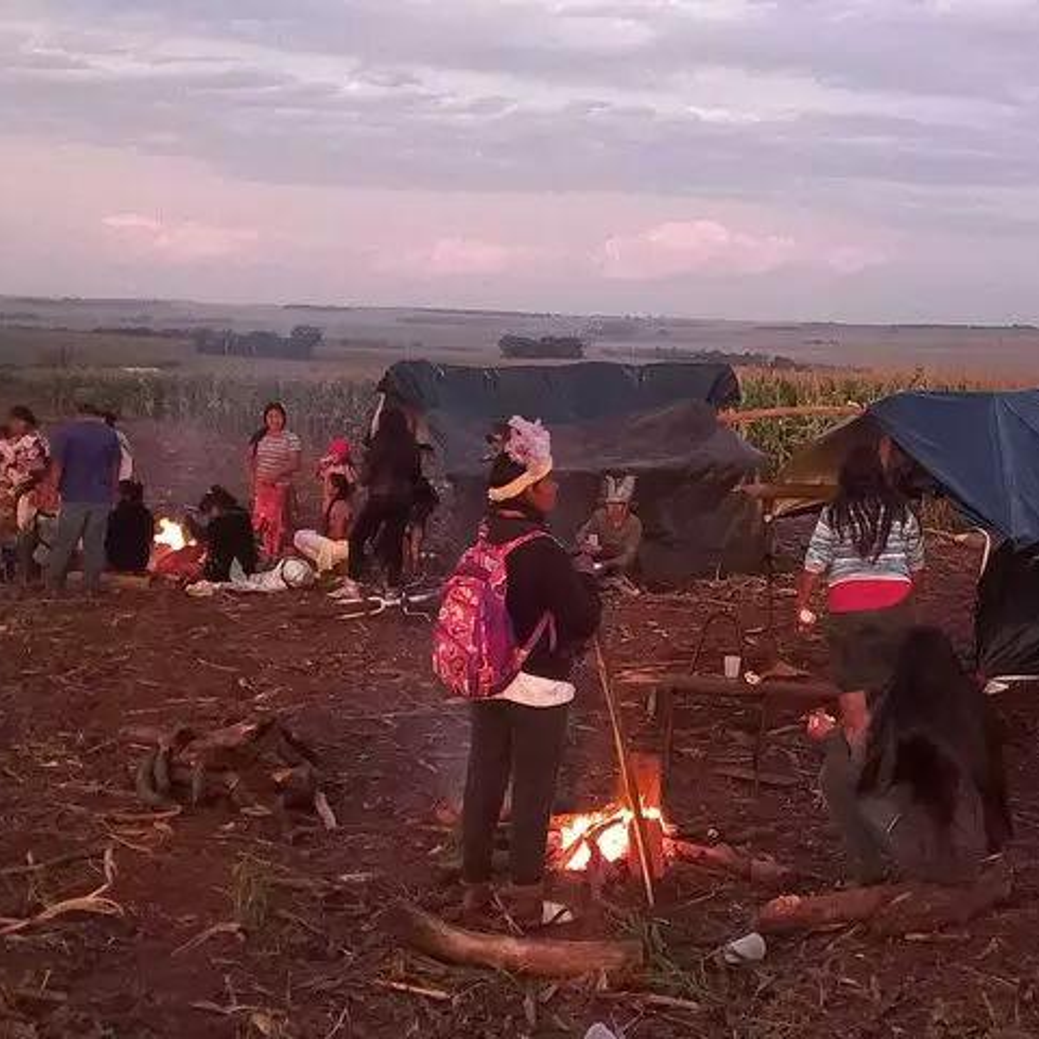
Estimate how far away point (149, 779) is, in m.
8.102
